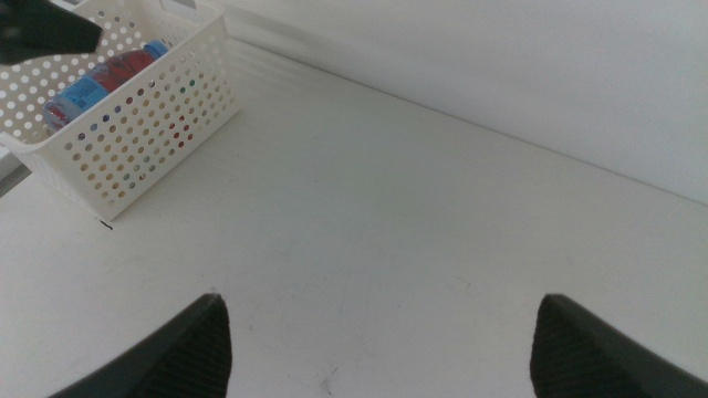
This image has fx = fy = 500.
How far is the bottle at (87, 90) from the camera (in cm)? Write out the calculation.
True span ~ 16.8 cm
Edges: (45, 121), (157, 40)
Apparent span = sqrt((157 - 45)**2 + (121 - 40)**2) = 138 px
Distance = focal length * true span / apparent span = 500 * 16.8 / 138 = 60.9 cm
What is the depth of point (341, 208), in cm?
57.0
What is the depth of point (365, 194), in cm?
58.2
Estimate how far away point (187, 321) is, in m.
0.099
